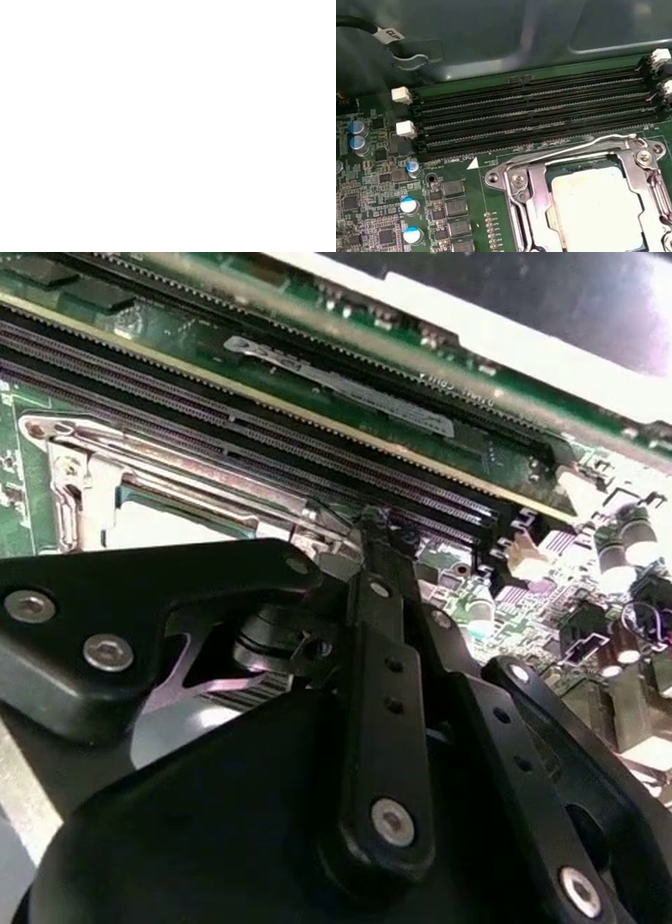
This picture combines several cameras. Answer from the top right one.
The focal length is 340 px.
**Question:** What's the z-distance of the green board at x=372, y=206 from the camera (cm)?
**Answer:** Roughly 17.0 cm.

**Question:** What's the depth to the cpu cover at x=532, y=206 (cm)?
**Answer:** That's 17.0 cm.

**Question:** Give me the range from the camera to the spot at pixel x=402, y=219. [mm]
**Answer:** 168 mm, roughly.

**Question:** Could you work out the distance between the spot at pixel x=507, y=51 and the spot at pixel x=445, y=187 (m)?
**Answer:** About 0.083 m.

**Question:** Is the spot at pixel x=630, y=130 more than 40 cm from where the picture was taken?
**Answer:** Nope.

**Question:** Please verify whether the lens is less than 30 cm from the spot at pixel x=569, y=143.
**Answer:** Yep.

